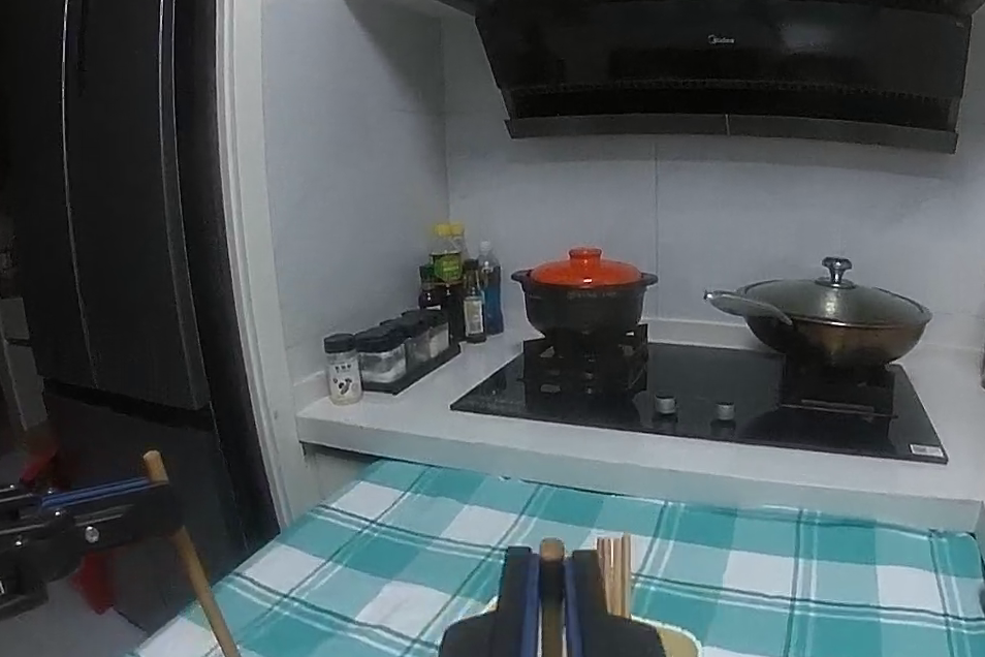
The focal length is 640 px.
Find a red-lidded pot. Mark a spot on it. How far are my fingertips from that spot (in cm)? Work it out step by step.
Where the fingertips would meet: at (552, 571), depth ≈ 12.9 cm
Red-lidded pot: at (583, 294), depth ≈ 99.9 cm
Forward = object depth − fingertip depth = 99.9 − 12.9 = 87.0 cm
Right of the fingertips ≈ 5.7 cm
Down from the fingertips ≈ -19.8 cm
Total distance = √(forward² + right² + down²) = √(87.0² + 5.7² + (-19.8)²) = 89.4 cm
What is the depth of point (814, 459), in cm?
78.3
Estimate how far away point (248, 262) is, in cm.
85.2
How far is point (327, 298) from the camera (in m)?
1.038
